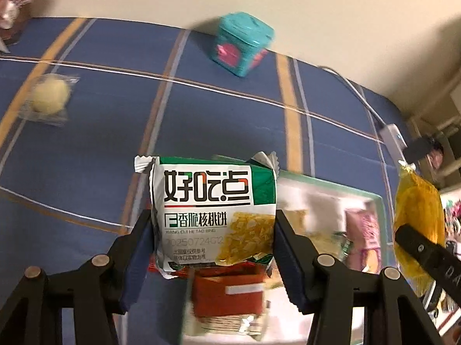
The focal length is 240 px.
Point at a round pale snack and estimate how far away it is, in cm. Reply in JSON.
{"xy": [50, 92], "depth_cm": 25.5}
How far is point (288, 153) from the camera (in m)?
0.343
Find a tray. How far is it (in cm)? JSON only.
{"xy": [376, 201], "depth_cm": 32.0}
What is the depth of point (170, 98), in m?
0.339
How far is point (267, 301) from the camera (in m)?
0.226
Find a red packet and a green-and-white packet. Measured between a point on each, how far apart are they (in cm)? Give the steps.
Red packet: at (227, 290), depth ~ 19.8 cm
Green-and-white packet: at (215, 213), depth ~ 10.4 cm
Difference across the image ~ 10.4 cm
Depth difference = 19.8 - 10.4 = 9.4 cm
Distance = sqrt(difference across the image**2 + depth difference**2) = sqrt(10.4**2 + 9.4**2) = 14.0 cm
